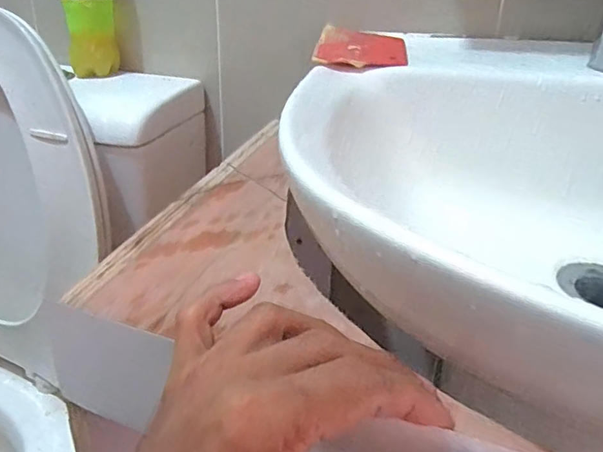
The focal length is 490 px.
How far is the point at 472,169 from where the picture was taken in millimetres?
436

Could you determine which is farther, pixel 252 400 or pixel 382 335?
pixel 382 335

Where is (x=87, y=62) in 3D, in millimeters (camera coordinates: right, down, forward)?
(-264, -201, 563)

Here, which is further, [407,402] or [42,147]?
[42,147]

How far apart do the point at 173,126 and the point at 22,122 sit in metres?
0.162

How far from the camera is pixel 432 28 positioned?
50.0cm

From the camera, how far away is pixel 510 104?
413mm

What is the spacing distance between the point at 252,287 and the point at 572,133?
0.976ft

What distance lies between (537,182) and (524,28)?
154 mm

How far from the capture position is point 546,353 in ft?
0.787

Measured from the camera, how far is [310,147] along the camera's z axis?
313mm

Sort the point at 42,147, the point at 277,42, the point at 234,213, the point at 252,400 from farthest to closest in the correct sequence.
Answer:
the point at 277,42 > the point at 42,147 > the point at 234,213 > the point at 252,400

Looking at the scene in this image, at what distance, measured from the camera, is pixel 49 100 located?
17.52 inches

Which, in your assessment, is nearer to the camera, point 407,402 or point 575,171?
point 407,402

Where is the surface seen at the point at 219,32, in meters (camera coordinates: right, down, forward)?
(-0.096, -0.227, 0.552)

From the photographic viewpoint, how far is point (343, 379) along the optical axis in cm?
19.5

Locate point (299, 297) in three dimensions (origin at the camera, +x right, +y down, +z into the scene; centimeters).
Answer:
(-0.3, 4.2, 30.7)

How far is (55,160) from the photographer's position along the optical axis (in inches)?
18.69

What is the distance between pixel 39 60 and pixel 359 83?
301mm

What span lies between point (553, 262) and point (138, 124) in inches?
15.69

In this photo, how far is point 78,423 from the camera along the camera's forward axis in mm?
322

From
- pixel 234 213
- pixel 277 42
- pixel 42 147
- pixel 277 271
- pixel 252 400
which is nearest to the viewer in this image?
pixel 252 400

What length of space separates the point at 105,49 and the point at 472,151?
43.3cm
